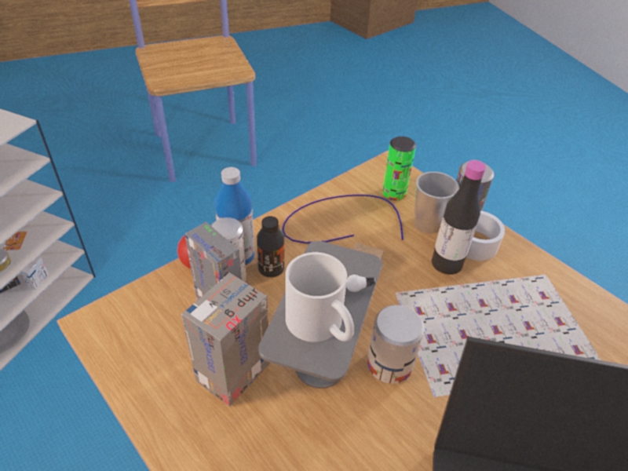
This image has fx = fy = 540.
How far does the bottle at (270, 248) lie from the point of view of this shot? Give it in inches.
About 37.2 inches
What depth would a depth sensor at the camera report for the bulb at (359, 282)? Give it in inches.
About 29.7 inches
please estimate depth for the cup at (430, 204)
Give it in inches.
About 40.7 inches
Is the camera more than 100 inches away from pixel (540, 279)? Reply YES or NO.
NO
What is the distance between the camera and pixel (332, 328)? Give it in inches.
About 27.2 inches
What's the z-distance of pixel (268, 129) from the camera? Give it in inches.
About 109.6 inches
